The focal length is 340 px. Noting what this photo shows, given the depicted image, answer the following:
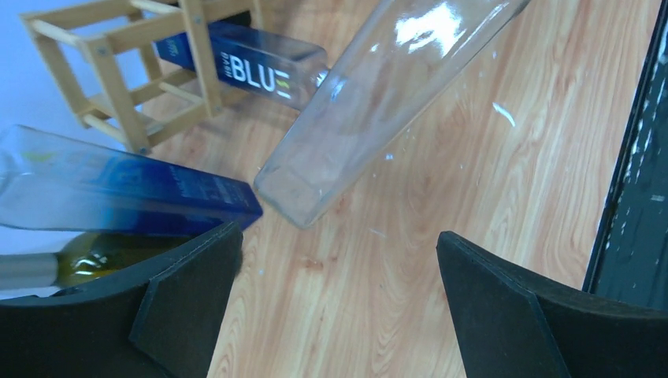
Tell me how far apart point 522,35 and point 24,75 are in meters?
0.67

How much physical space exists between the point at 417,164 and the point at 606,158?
186 mm

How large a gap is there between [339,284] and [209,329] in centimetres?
31.6

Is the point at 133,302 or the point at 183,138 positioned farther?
the point at 183,138

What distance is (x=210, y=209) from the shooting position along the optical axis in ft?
1.29

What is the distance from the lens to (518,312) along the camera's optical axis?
0.08m

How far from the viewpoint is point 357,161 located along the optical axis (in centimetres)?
20.9

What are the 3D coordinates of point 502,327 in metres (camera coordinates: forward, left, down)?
(0.091, -0.044, 0.036)

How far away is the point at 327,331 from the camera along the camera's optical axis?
16.56 inches

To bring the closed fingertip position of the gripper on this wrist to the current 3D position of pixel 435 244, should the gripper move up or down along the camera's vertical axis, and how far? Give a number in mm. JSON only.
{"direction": "down", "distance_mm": 40}

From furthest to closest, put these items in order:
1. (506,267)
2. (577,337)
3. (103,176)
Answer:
(103,176) → (506,267) → (577,337)

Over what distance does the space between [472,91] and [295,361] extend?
394 millimetres

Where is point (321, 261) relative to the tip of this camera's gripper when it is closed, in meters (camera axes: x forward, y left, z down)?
(0.287, 0.024, 0.070)

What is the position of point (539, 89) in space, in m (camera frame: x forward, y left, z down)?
(0.364, -0.215, -0.111)

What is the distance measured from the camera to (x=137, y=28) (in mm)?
324

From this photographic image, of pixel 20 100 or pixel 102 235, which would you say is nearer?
pixel 102 235

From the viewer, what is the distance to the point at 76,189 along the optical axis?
0.862 feet

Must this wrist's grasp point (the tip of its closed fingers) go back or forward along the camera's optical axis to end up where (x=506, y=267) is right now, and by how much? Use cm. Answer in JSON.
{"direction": "back", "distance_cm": 4.9}

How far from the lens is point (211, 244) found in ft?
0.38

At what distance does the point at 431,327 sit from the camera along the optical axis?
374 millimetres

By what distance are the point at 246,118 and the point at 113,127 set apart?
0.594 feet

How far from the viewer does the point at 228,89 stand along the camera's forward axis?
0.44 metres

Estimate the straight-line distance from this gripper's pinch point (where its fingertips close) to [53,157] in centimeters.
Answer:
25.1

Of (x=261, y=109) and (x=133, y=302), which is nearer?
(x=133, y=302)

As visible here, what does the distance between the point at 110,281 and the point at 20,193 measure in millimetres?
230

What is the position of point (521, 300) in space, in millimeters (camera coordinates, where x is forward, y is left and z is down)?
(82, -44, 26)

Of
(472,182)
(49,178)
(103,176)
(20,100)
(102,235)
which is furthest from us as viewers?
(20,100)
